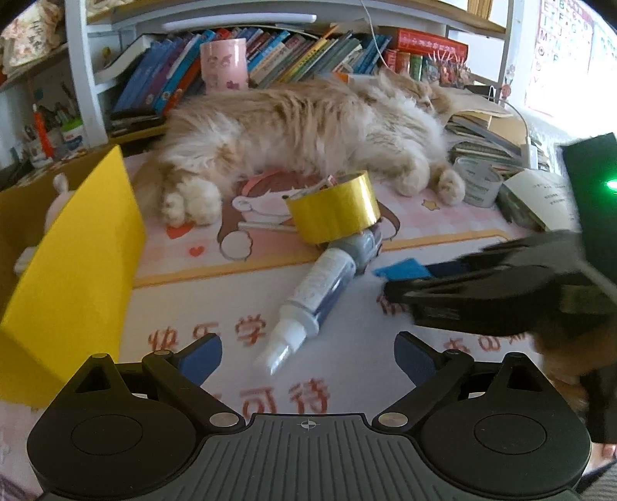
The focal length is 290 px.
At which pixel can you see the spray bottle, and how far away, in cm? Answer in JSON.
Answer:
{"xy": [316, 293], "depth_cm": 20.8}

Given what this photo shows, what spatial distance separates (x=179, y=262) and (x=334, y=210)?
16.0cm

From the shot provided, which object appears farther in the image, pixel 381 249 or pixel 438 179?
pixel 438 179

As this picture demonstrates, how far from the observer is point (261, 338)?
0.705 ft

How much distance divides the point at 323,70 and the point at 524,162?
1.451 feet

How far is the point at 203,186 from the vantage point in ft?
1.02

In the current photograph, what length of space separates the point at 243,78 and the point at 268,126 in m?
0.20

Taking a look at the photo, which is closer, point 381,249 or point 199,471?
point 199,471

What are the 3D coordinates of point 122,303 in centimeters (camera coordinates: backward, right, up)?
(-21.6, -16.7, -3.3)

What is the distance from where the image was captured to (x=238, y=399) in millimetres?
179

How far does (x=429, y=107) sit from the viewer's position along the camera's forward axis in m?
0.41

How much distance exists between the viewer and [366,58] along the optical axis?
510mm

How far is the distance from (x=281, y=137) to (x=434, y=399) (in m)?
0.37

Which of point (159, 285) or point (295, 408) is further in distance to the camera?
point (159, 285)

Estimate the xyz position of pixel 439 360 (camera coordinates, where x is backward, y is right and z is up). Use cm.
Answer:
(-9.3, 4.6, -3.4)

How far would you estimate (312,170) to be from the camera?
0.39m

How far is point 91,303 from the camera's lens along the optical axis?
0.16 metres

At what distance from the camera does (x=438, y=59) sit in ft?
1.59
